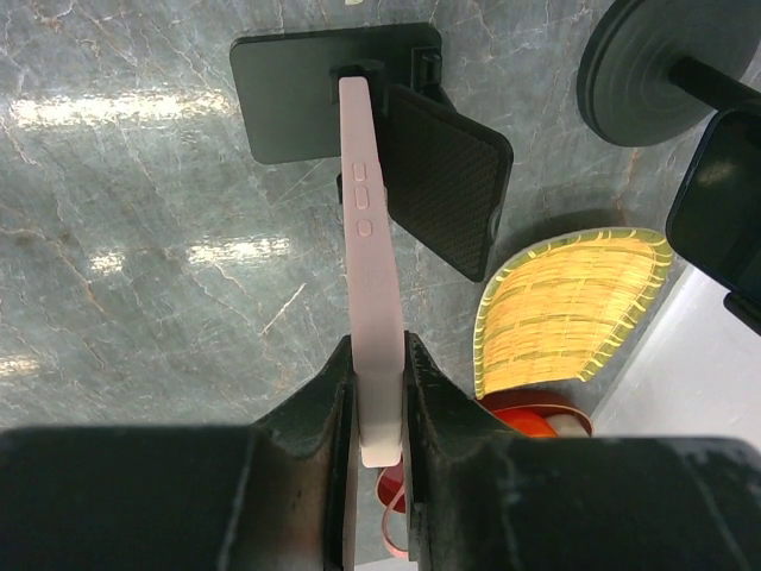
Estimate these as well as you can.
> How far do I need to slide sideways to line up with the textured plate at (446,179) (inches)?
1.0 in right
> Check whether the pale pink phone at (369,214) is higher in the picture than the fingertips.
yes
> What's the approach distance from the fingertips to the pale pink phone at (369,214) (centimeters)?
2.2 cm
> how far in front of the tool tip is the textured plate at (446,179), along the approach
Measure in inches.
2.8 in
